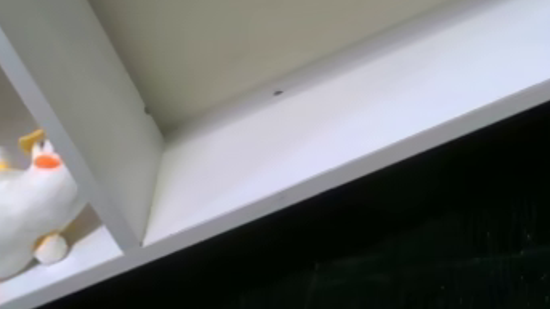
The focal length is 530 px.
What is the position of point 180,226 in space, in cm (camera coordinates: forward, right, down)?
(33.0, -6.1, 4.6)

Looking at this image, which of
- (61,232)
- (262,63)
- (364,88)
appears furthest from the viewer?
(262,63)

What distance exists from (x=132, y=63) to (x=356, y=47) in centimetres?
20.7

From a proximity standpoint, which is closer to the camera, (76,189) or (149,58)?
(76,189)

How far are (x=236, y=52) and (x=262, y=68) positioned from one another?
0.095ft

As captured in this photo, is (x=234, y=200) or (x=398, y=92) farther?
(x=398, y=92)

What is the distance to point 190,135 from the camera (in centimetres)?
47.2

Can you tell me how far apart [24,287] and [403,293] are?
0.251 metres

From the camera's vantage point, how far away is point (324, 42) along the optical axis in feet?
1.642

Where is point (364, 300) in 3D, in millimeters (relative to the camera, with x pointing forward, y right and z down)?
(340, 57, 94)

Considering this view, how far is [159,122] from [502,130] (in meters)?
0.301

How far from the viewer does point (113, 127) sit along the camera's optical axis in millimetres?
376

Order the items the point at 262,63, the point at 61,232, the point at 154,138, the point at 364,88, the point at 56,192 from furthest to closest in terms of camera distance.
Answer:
the point at 262,63 > the point at 154,138 > the point at 364,88 > the point at 61,232 > the point at 56,192

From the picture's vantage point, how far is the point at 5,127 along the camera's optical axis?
1.490 ft

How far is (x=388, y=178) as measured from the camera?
0.435 metres

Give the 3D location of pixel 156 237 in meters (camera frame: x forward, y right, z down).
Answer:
(0.329, -0.076, 0.053)

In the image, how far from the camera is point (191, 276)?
0.434 meters

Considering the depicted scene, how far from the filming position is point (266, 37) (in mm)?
492

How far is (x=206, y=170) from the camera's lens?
0.390 m

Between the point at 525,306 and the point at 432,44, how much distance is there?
215mm

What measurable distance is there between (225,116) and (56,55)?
0.590ft

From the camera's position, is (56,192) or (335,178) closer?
(335,178)

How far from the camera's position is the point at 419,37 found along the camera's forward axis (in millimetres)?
452
